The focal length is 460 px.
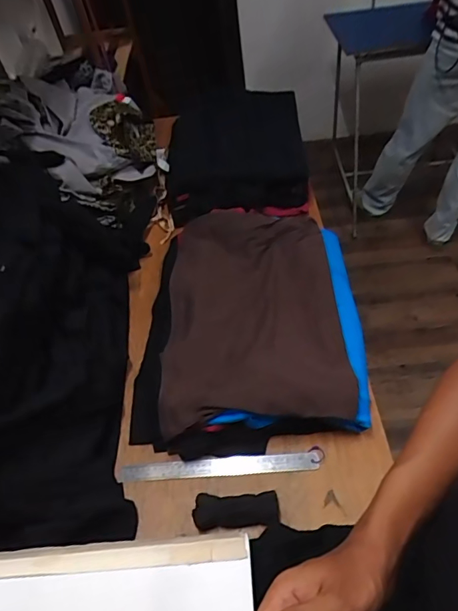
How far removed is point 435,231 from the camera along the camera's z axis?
214.6cm

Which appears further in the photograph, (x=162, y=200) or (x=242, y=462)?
(x=162, y=200)

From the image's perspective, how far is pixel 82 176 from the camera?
1051 millimetres

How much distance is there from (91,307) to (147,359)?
0.461ft

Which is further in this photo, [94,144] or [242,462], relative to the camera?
[94,144]

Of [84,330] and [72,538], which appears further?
[84,330]

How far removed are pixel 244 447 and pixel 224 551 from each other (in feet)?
0.855

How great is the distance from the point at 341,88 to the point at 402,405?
1632 millimetres

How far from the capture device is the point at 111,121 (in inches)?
47.04

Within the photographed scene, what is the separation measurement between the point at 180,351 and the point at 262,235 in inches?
13.72

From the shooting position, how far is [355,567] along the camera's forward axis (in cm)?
33.7

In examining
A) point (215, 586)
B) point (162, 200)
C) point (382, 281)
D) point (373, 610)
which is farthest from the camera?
point (382, 281)

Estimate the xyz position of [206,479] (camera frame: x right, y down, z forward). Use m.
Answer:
(-0.035, 0.280, 0.734)

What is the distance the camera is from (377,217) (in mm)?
2323

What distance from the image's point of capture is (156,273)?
1.073 metres

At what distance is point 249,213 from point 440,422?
76.1 centimetres

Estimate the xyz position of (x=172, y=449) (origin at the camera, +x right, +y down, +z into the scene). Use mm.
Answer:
(-94, 241, 766)

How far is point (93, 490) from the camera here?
0.715 meters

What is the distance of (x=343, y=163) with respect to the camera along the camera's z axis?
2791 millimetres

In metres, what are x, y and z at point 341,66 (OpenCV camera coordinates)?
(0.527, -1.116, 2.206)

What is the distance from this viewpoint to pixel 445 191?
206.1 cm

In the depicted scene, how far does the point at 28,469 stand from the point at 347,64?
89.86 inches

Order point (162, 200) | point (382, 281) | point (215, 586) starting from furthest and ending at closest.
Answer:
point (382, 281)
point (162, 200)
point (215, 586)
